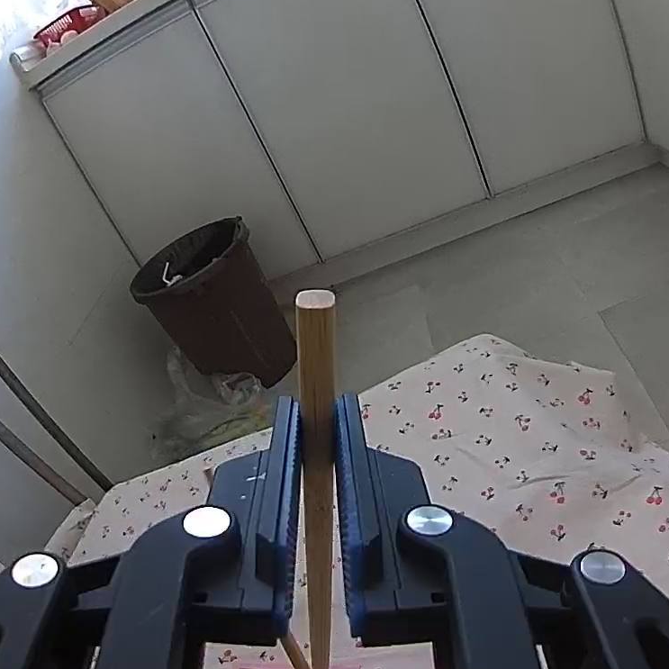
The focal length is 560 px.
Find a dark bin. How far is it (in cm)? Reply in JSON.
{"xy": [221, 314], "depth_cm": 101.1}
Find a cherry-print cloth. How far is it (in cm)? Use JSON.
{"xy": [526, 445], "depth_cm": 41.4}
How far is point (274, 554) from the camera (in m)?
0.073
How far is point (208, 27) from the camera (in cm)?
100.8
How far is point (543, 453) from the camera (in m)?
0.398
